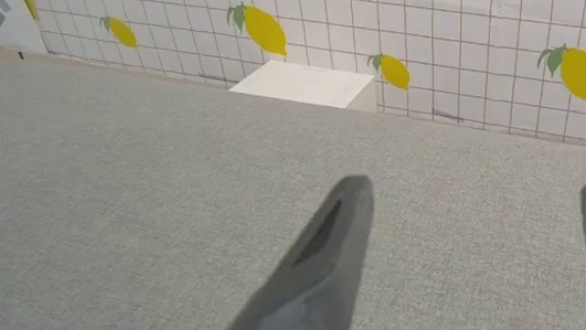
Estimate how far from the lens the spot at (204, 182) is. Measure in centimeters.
38.8cm

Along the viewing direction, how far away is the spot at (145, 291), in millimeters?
309mm

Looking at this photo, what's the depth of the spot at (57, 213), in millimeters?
377mm

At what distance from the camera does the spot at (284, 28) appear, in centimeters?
104.3cm

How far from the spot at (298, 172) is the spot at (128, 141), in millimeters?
138mm

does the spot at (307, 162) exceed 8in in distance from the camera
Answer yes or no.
yes

